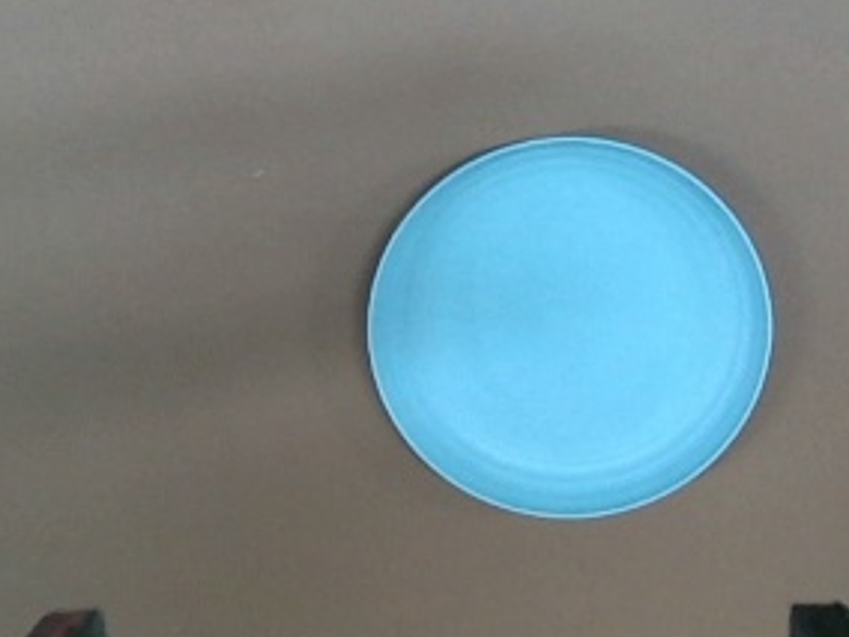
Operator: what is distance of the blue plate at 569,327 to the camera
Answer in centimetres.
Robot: Its depth is about 59.5 cm.
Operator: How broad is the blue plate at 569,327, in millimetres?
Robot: It measures about 205 mm.
